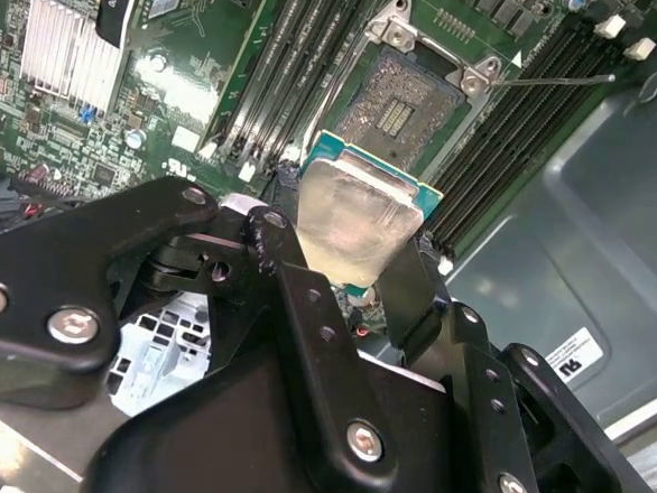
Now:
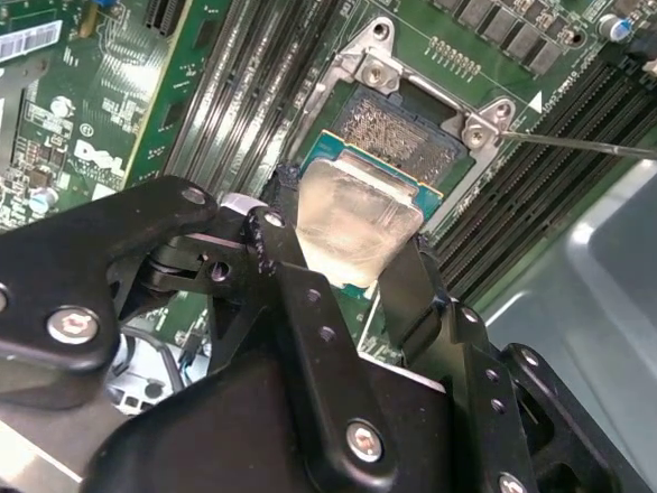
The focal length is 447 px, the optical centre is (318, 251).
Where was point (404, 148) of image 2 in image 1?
[417, 95]
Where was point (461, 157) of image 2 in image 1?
[460, 102]
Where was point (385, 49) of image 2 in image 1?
[404, 18]
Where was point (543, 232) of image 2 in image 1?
[524, 165]
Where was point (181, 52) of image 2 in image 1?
[263, 15]
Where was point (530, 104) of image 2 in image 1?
[513, 61]
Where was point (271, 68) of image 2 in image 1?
[320, 33]
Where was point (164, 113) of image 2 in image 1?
[245, 62]
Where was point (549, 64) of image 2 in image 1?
[526, 28]
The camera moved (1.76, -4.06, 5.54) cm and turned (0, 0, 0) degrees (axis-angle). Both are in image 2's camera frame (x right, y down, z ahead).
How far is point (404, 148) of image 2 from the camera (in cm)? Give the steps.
In image 1: (417, 95)
Lens distortion: small
Corrected for the turn = (417, 95) rotated by (0, 0, 0) degrees = (417, 95)
Parallax in y = 95 - 148 = -53 px
Pixels from centre = 95 - 251 = -156 px
Depth = (focal length * move down - pixels from centre * move ahead) / parallax = (447 * (-4.06) - (-156) * 5.54) / (-53) = (-1814.82 - (-864.24)) / (-53) = -950.58 / (-53) = 17.9 cm
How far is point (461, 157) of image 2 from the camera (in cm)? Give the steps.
In image 1: (460, 102)
Lens distortion: small
Corrected for the turn = (460, 102) rotated by (0, 0, 0) degrees = (460, 102)
Parallax in y = 102 - 157 = -55 px
Pixels from centre = 102 - 251 = -149 px
Depth = (focal length * move down - pixels from centre * move ahead) / parallax = (447 * (-4.06) - (-149) * 5.54) / (-55) = (-1814.82 - (-825.46)) / (-55) = -989.36 / (-55) = 18.0 cm
